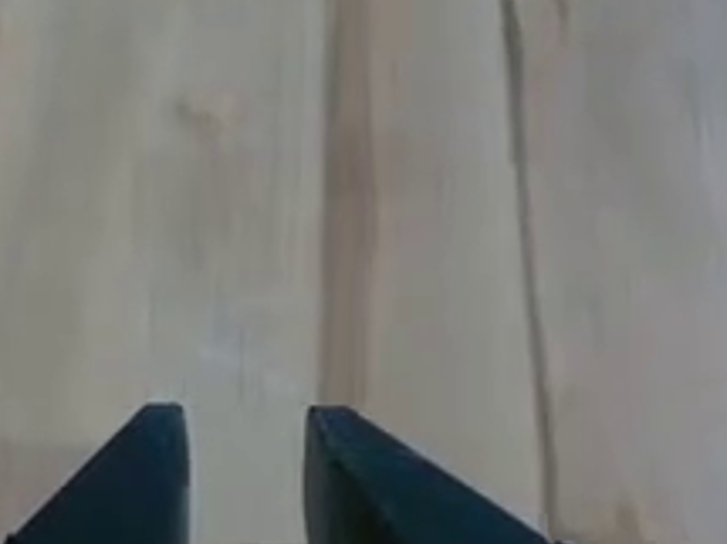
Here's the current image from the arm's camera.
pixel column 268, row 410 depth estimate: 9.0 in
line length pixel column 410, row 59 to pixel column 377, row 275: 2.4 in
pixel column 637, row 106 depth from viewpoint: 10.6 in
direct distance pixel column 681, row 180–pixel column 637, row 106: 0.9 in
